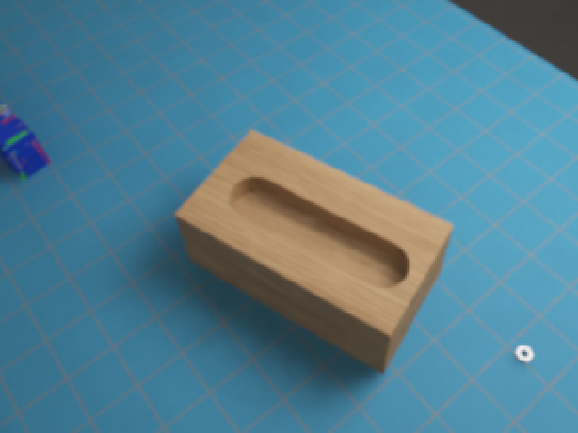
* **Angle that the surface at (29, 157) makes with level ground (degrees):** 90
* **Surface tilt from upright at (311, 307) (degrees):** 0
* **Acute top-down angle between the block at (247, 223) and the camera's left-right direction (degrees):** 33
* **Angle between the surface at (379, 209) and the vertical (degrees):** 90
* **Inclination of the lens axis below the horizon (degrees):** 56
